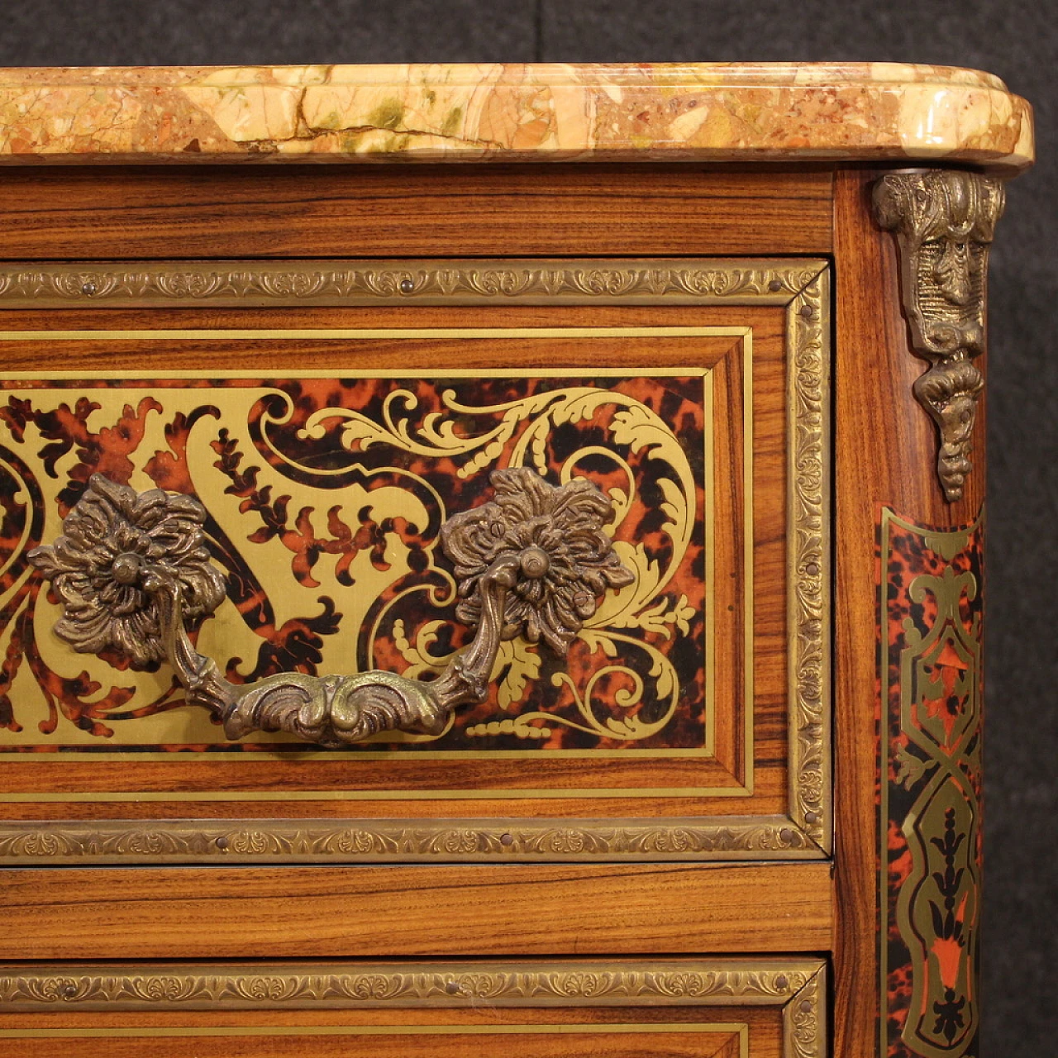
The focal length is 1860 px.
Q: camera to the bronze drawer handle seen at x=177, y=582 distance pls
[m]
A: 0.531 m or so.
Q: Less than 0.2 m between the lens and the floral bronze rosette seen at x=124, y=567? Reply YES or NO.
A: NO.
Q: Between the floral bronze rosette seen at x=124, y=567 and the ornate bronze trim strip seen at x=812, y=559, how far is it in m?
A: Straight line: 0.197 m.
